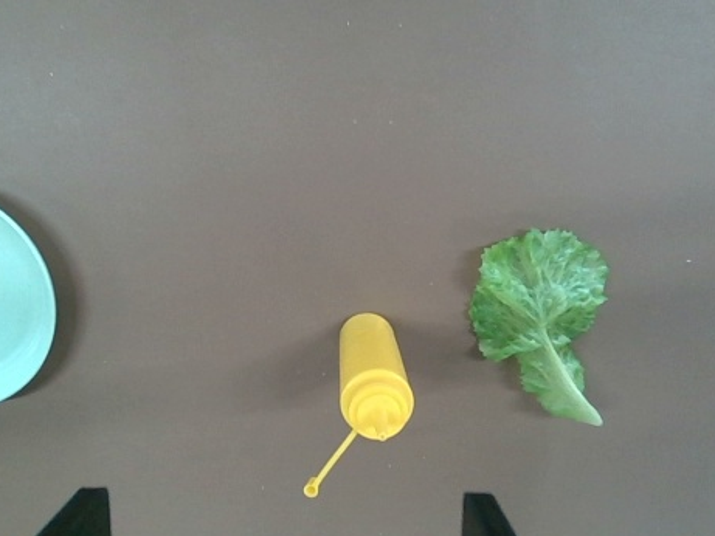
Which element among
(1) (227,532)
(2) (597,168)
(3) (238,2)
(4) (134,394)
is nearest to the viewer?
(3) (238,2)

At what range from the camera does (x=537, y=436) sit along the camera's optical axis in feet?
1.809

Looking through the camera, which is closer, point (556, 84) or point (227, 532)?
point (556, 84)

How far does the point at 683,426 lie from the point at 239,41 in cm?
51.2

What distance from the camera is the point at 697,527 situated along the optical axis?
0.577m

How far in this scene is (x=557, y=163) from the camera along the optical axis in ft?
1.626

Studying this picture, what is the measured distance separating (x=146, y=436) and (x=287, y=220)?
0.792 feet

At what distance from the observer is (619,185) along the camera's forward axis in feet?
1.643

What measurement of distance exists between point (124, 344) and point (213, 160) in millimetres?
182

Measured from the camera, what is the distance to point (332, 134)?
0.484m

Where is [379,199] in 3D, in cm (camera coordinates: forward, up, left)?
(49.7, 5.6, -1.7)

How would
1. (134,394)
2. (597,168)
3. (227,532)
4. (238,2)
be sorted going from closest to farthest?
(238,2) → (597,168) → (134,394) → (227,532)

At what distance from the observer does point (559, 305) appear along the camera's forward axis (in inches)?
19.69

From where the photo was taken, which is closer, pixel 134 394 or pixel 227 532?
pixel 134 394

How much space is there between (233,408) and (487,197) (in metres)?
0.289

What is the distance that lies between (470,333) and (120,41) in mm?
374

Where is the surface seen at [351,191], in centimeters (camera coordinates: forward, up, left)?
(49.5, 6.3, 0.6)

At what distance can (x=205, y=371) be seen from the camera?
0.527m

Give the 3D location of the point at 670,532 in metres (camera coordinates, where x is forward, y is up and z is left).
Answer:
(0.578, -0.255, -0.301)

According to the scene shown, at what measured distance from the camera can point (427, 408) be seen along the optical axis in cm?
54.2

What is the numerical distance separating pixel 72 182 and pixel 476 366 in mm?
380

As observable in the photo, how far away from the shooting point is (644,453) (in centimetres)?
55.8

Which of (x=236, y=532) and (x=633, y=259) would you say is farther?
(x=236, y=532)
